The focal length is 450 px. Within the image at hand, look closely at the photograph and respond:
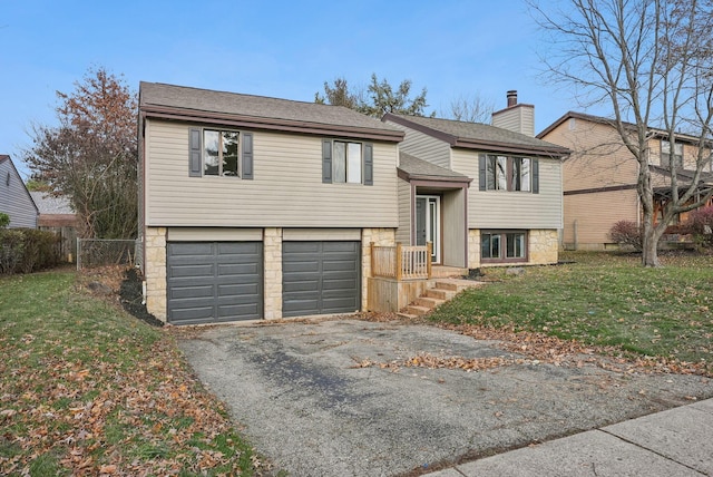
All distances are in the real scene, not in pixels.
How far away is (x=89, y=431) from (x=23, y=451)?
17.6 inches

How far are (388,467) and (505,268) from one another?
475 inches

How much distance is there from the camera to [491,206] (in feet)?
49.4

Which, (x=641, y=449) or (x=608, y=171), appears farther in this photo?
(x=608, y=171)

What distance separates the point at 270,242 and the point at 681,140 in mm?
20957

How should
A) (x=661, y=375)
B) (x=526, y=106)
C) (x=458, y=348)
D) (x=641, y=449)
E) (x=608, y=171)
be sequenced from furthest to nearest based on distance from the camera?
(x=608, y=171), (x=526, y=106), (x=458, y=348), (x=661, y=375), (x=641, y=449)

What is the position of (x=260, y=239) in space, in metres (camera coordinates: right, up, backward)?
(-2.53, -0.01, -11.94)

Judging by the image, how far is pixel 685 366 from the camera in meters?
6.04

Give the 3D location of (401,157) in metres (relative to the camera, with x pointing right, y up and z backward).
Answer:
(1.53, 2.73, -15.37)

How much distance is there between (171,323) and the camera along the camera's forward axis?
10969 mm

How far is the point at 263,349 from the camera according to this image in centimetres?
794

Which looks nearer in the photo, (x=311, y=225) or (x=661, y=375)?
(x=661, y=375)

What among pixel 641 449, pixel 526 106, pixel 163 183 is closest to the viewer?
pixel 641 449

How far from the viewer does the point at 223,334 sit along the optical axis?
380 inches

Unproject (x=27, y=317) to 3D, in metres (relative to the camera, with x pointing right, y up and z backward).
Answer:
(-5.19, -1.24, -7.16)

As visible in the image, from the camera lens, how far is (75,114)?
24453 millimetres

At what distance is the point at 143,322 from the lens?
959 centimetres

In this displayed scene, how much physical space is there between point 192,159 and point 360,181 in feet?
14.9

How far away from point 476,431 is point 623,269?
10975mm

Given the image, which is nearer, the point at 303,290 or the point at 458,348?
the point at 458,348

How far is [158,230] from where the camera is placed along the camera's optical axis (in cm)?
1071

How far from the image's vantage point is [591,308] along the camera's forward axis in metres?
8.87

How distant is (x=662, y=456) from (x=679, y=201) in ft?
42.7
